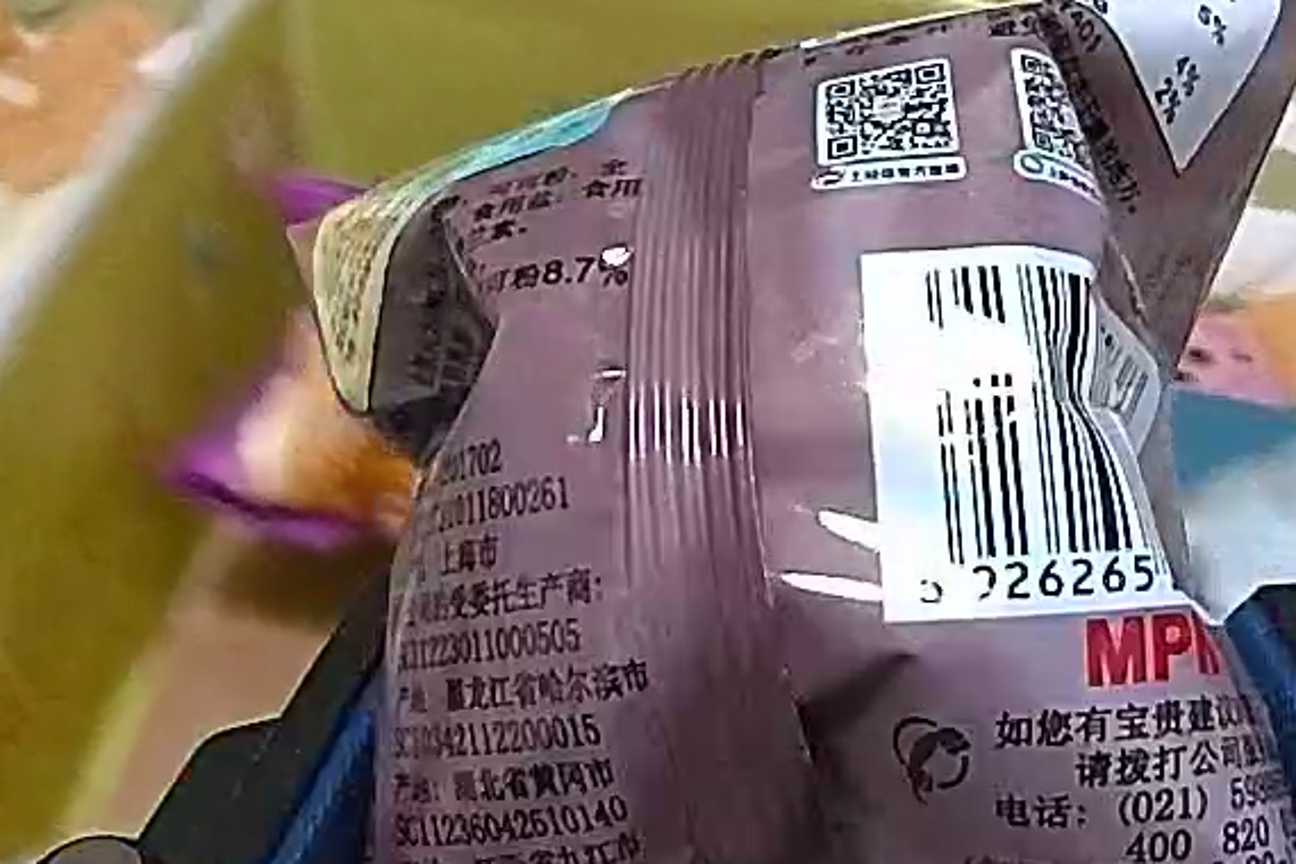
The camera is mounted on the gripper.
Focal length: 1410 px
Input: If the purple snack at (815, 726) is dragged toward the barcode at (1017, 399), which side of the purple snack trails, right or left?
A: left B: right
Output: A
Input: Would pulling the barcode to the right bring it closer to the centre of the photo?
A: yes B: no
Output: B
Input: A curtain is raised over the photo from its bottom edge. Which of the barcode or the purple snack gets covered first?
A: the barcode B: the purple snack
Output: B
